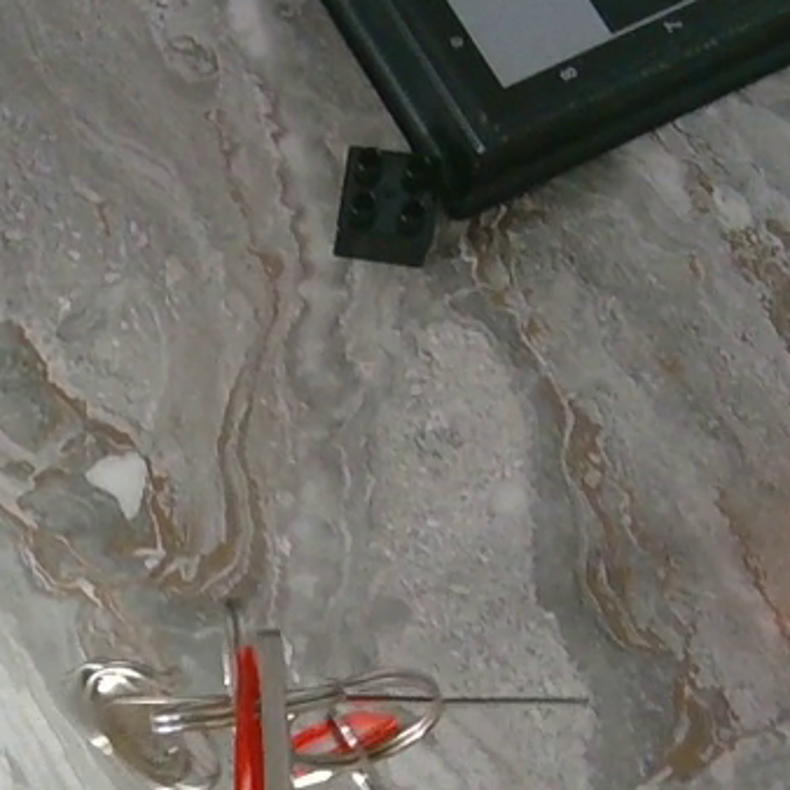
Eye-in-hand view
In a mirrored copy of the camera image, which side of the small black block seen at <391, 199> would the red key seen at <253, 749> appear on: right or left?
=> right
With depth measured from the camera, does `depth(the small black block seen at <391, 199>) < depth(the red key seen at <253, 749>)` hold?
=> no
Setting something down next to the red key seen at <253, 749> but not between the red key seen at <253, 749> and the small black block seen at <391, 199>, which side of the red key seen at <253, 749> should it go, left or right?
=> left
